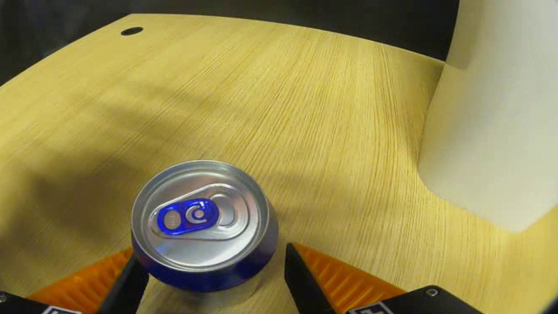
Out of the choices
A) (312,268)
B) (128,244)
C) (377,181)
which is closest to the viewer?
(312,268)

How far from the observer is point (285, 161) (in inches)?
9.20

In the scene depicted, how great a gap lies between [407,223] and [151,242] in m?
0.188

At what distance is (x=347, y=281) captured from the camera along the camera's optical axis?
113 mm

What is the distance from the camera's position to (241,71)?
0.328 m

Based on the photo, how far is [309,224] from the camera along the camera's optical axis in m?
0.195

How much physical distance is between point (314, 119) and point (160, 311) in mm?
232

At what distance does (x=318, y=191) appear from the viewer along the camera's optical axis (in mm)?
215

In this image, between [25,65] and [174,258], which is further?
[25,65]

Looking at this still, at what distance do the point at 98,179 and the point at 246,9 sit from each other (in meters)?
0.425

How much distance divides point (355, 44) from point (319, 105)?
20.1cm

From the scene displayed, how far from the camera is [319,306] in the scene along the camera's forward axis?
3.76 inches

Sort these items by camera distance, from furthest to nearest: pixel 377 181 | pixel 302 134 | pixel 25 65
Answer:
pixel 25 65
pixel 302 134
pixel 377 181

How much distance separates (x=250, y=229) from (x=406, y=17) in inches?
17.47

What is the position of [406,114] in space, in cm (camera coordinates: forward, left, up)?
(29.2, -15.2, 5.1)

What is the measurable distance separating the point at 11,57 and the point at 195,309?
0.837 meters

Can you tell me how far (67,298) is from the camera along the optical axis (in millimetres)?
72

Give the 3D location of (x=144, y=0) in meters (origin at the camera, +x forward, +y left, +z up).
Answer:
(0.453, 0.274, 0.393)

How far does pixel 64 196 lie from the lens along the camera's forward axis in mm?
183

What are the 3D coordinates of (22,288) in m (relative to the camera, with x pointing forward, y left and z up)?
(0.117, 0.186, -0.128)

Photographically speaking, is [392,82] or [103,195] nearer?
[103,195]

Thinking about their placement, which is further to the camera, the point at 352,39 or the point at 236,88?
the point at 352,39

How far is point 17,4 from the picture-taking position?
350 millimetres
